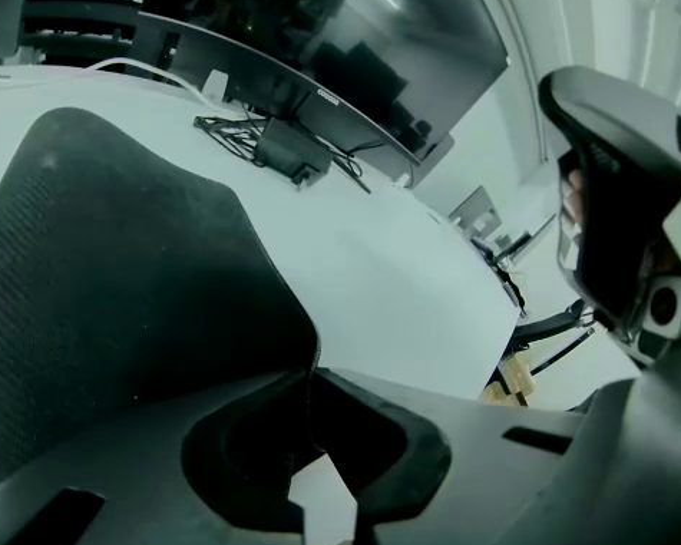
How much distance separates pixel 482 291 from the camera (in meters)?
0.579

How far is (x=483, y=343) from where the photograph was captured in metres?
0.342

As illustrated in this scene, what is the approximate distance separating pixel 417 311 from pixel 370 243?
0.103 meters

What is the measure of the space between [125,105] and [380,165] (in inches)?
24.19

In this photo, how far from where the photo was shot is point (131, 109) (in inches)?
5.61

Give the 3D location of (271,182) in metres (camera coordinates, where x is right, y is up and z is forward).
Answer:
(-0.075, 0.102, 0.222)

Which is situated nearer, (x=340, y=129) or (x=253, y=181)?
(x=253, y=181)

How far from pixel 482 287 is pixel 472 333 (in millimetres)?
370

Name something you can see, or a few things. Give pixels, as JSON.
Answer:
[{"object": "desk mat", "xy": [113, 290]}]

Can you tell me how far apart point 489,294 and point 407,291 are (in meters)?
0.549

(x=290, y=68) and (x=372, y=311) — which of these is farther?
(x=290, y=68)

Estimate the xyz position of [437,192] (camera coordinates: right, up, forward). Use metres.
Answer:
(0.568, 0.448, 1.174)

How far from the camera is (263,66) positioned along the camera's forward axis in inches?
8.73

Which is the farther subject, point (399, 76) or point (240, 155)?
point (399, 76)

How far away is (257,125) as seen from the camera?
286 millimetres

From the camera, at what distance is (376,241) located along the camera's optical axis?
0.968 ft

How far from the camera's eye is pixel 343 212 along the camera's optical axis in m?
0.288

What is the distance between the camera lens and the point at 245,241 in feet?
0.473
